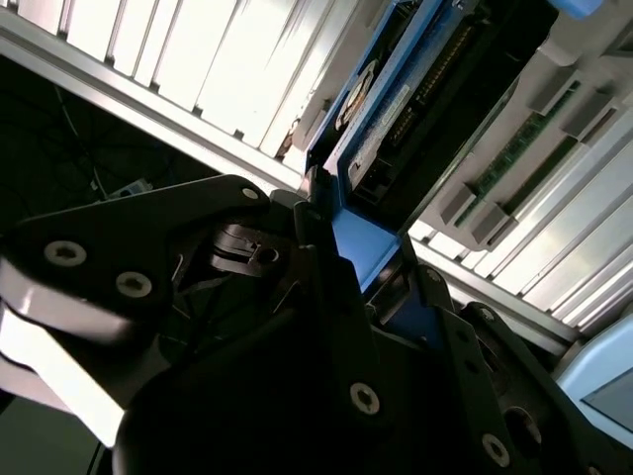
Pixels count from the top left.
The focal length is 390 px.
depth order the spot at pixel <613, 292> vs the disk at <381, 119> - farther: The spot at pixel <613, 292>.
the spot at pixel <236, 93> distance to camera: 32.4 centimeters.
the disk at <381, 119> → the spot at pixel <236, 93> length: 21.7 centimeters.
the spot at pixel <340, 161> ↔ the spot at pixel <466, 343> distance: 9.0 centimeters.
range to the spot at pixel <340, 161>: 16.0 centimeters.
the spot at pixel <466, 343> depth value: 9.5 centimeters.
